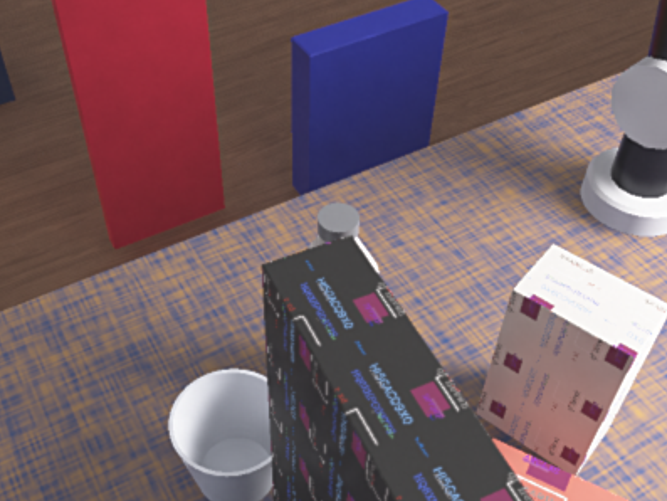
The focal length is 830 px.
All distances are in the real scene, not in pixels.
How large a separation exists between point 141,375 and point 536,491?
13.79 inches

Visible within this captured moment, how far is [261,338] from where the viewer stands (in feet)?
2.522

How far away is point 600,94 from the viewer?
1.038 metres

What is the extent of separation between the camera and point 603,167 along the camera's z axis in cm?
89.3

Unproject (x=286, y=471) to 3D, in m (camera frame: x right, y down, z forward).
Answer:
(-0.031, 0.142, 0.535)

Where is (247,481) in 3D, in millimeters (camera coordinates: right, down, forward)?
(-63, 169, 605)

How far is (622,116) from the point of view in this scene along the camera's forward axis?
0.808 m

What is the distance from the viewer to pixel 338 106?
2.054 meters

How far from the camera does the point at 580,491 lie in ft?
1.941

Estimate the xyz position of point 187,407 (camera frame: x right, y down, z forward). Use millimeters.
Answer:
(-114, 122, 640)

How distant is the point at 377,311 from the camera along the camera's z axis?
0.406m

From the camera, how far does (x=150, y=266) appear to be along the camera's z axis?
0.825 meters

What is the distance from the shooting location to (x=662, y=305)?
596 mm
